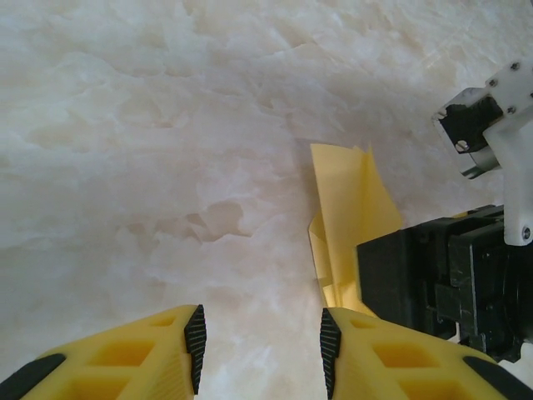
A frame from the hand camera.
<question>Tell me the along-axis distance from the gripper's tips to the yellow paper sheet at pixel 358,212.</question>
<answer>17.0 cm</answer>
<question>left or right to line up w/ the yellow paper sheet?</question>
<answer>right</answer>
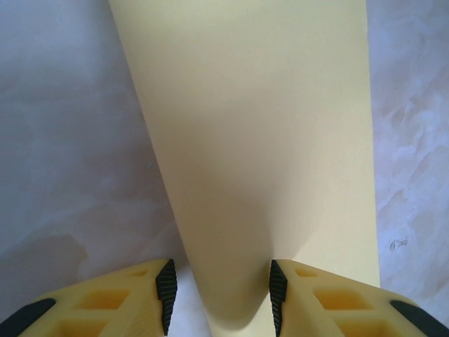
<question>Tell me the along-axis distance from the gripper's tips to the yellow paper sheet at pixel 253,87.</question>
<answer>2.4 cm</answer>
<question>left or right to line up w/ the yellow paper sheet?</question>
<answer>right</answer>
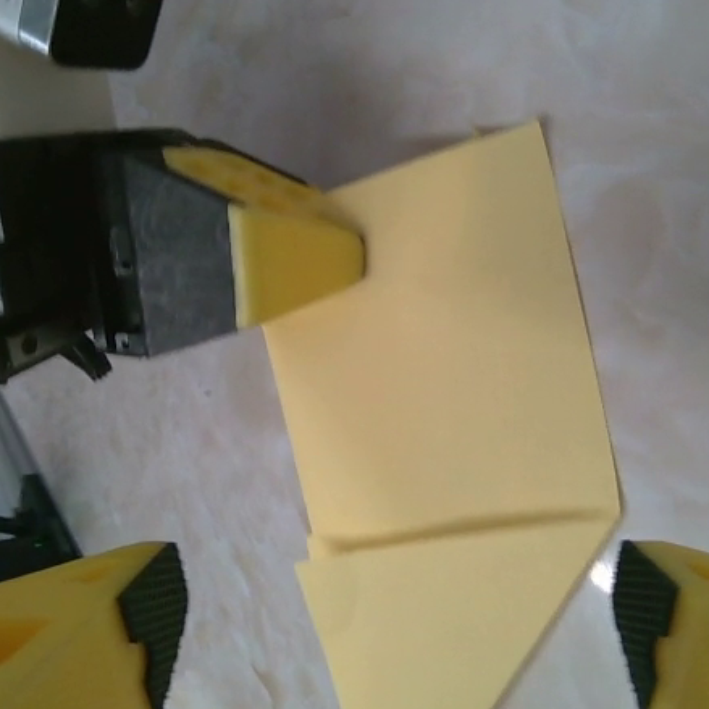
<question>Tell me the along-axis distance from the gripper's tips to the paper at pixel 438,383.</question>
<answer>9.5 cm</answer>
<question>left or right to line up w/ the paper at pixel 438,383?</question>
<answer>right</answer>
